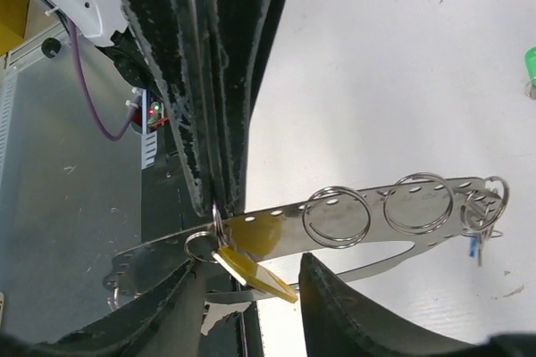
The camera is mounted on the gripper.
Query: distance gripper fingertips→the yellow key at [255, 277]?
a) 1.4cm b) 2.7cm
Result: a)
